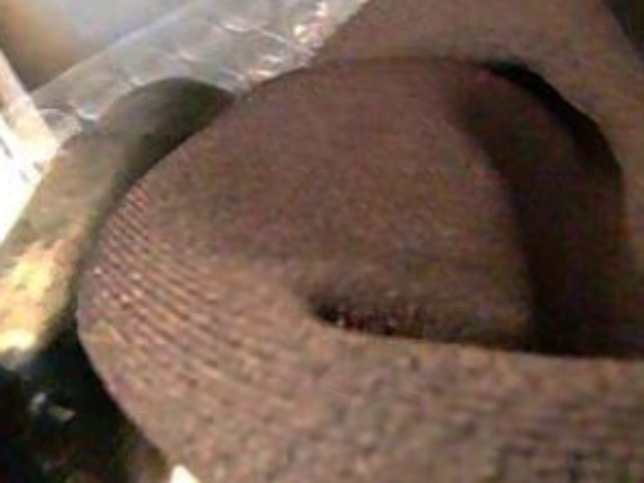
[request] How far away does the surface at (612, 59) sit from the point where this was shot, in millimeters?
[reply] ~64mm.
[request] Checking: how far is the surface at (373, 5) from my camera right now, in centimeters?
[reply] ~7.7cm.
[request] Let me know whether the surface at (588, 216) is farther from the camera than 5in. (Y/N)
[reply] N.
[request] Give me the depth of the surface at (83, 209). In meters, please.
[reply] ~0.069m.
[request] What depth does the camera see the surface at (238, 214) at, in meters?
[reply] ~0.057m.
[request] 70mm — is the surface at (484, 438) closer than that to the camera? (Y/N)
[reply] Y.
